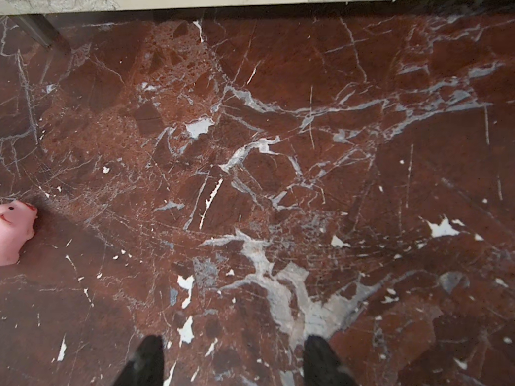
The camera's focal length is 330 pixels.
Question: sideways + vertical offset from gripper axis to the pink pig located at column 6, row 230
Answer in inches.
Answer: left: 6.1 and down: 2.1

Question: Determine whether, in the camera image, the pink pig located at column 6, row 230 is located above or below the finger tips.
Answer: above

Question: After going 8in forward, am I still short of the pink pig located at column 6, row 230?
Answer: no

